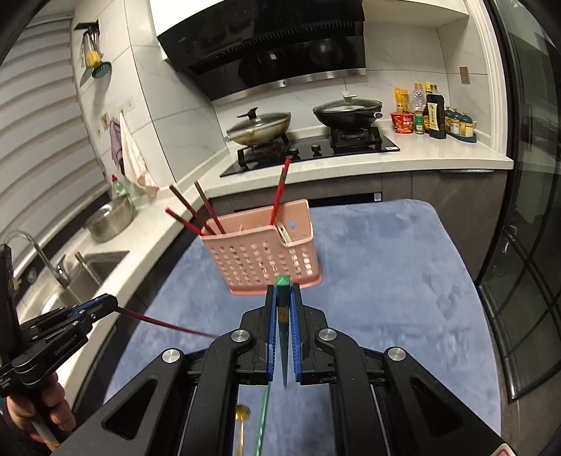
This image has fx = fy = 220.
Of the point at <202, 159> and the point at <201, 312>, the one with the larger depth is the point at <202, 159>.
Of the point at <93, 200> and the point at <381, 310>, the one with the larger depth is the point at <93, 200>.
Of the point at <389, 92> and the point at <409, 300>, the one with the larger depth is the point at <389, 92>.
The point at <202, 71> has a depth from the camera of 92 cm.
